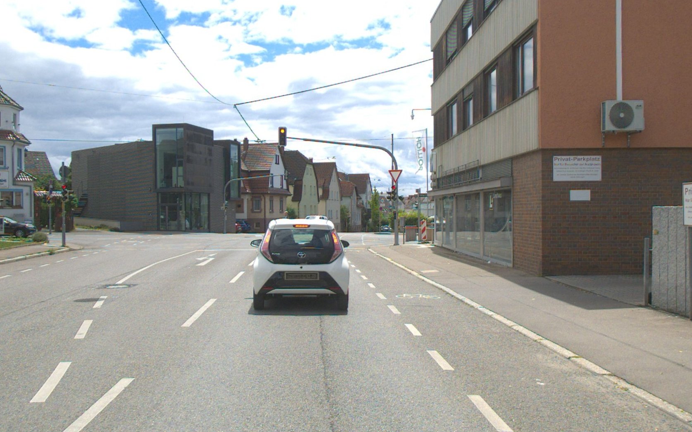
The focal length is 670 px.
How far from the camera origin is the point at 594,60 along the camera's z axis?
53.5ft

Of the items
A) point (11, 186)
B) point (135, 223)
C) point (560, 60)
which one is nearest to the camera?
point (560, 60)

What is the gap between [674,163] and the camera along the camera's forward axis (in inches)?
650

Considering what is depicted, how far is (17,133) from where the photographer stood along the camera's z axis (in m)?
57.1

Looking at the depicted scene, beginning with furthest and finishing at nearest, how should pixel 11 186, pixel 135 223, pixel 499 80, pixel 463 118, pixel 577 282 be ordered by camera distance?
pixel 135 223
pixel 11 186
pixel 463 118
pixel 499 80
pixel 577 282

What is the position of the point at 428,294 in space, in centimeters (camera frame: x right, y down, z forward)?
(170, 156, 1380)

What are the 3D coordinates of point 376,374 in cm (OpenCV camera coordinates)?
(31, 153, 671)

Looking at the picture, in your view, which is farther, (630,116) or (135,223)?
(135,223)

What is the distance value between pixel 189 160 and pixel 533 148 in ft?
165

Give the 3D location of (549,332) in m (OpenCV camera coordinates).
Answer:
(2.78, 1.53, 9.17)

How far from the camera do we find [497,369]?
697 cm

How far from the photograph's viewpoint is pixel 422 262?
2312 cm

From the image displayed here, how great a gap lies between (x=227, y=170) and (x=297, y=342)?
65.6 m

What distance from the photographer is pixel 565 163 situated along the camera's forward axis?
54.0 feet

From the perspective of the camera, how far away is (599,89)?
53.6ft

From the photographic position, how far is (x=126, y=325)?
9404 millimetres

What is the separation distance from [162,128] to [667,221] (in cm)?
5750

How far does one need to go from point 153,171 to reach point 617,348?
198 feet

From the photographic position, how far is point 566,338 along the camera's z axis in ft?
28.1

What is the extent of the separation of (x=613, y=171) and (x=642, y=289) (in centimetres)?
369

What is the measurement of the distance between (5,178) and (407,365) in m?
56.1

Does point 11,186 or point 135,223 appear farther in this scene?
point 135,223

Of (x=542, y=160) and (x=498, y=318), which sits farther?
(x=542, y=160)
